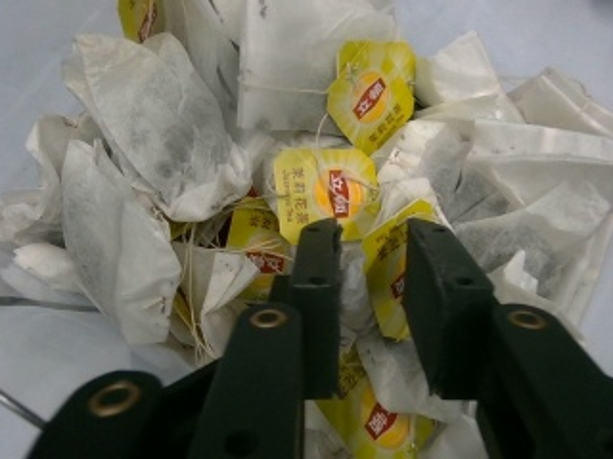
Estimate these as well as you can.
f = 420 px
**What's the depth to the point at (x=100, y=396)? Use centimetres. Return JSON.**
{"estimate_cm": 5.6}

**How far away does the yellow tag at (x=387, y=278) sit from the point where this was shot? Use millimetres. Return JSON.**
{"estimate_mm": 88}

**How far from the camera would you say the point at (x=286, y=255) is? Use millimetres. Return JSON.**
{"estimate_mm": 121}

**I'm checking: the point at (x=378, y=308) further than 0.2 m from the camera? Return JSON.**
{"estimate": false}

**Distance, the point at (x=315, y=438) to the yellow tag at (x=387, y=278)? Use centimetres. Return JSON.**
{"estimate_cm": 4.8}

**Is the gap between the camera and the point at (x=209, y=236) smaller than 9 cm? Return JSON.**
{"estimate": false}

